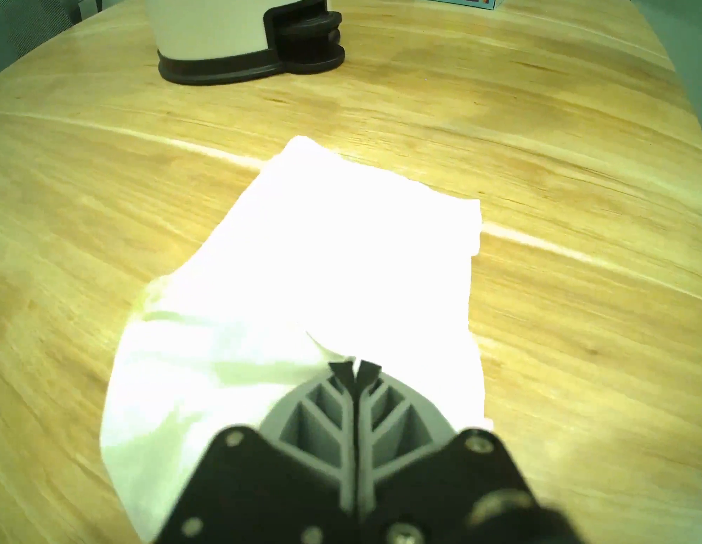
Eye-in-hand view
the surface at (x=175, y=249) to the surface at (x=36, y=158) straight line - 19.9 cm
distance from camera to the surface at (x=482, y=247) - 15.4 cm
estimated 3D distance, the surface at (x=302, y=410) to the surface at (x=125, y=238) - 14.3 cm
